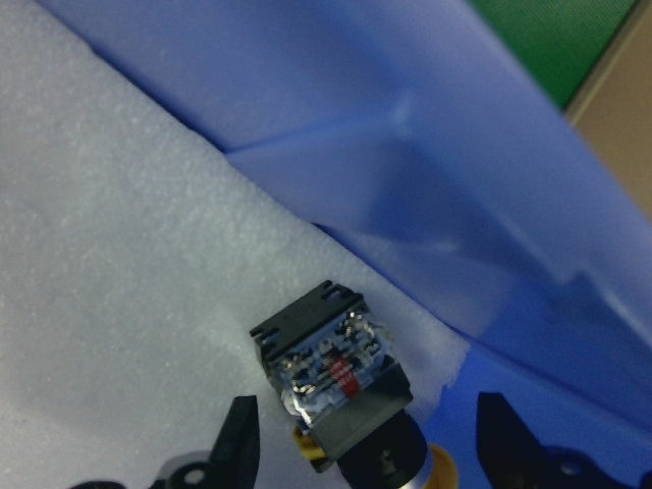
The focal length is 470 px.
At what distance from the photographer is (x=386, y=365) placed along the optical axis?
0.486ft

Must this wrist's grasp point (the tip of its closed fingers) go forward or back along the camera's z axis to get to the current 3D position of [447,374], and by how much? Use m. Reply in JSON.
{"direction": "forward", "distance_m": 0.035}

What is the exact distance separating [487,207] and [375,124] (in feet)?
0.061

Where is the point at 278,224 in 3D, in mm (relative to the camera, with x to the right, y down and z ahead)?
(-17, -6, 156)

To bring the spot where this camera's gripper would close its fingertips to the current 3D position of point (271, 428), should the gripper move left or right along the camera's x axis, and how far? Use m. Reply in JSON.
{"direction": "left", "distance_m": 0.033}

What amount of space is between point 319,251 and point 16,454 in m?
0.111

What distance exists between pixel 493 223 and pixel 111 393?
0.131 metres

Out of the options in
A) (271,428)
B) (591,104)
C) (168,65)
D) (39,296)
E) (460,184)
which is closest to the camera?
(460,184)

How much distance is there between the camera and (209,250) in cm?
15.0

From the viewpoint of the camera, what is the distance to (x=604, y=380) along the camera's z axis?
0.113 meters

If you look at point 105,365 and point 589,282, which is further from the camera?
point 105,365

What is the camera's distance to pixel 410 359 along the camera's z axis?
187 millimetres

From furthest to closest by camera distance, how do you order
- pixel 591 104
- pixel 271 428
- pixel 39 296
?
pixel 591 104 > pixel 271 428 > pixel 39 296

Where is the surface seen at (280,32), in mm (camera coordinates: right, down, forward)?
(-6, -26, 58)

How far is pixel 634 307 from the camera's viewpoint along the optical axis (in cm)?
7.2

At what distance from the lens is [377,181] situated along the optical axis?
0.079 meters

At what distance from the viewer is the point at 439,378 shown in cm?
19.4

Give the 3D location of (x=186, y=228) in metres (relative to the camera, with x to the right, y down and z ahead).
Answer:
(-0.044, -0.005, 0.146)

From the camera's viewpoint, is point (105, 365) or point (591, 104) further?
point (591, 104)

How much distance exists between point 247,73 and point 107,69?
7.6 centimetres

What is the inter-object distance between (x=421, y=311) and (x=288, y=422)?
7.3 centimetres

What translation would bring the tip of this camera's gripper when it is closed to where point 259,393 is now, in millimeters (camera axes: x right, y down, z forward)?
(-37, -6, 4)

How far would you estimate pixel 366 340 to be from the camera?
0.489 ft

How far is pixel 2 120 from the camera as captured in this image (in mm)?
124

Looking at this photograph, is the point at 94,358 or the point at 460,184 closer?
the point at 460,184

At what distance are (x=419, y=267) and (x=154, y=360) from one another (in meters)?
0.089

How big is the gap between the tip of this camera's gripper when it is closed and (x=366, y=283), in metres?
0.045
